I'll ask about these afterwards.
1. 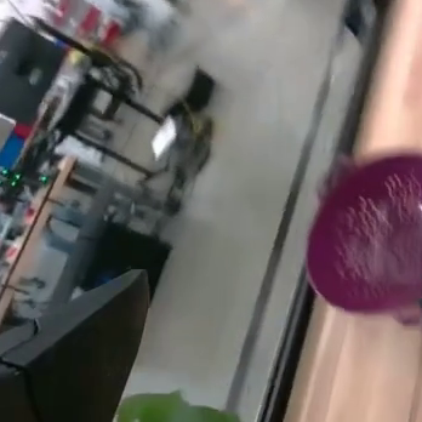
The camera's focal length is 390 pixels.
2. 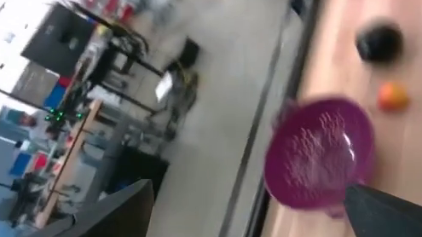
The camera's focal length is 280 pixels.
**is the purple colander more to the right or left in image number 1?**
Right

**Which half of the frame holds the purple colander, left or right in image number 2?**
Right

